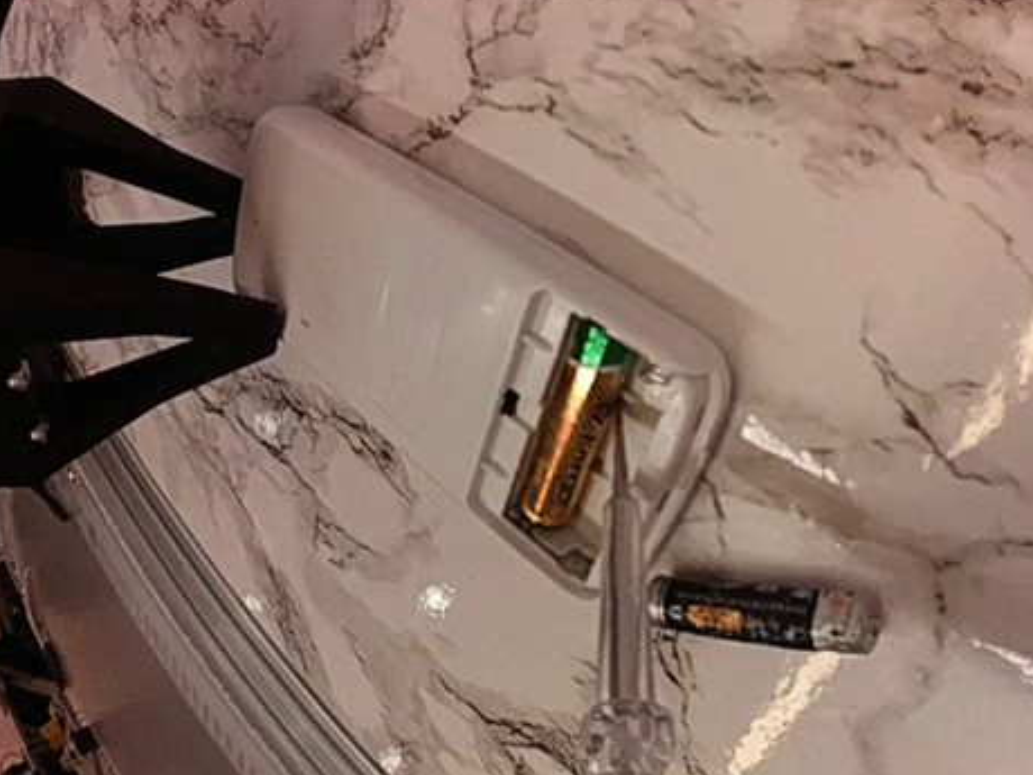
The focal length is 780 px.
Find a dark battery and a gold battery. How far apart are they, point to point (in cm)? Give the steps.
Dark battery: at (787, 616), depth: about 12.1 cm
Gold battery: at (591, 369), depth: about 12.7 cm
Gap in the image plane: about 5.1 cm
Depth gap = 12.7 - 12.1 = 0.6 cm
Straight-line distance = sqrt(gap in the image plane^2 + depth gap^2) = sqrt(5.1^2 + 0.6^2) = 5.1 cm
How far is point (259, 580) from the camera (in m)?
0.258
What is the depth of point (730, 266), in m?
0.121
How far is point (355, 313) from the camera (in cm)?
15.3
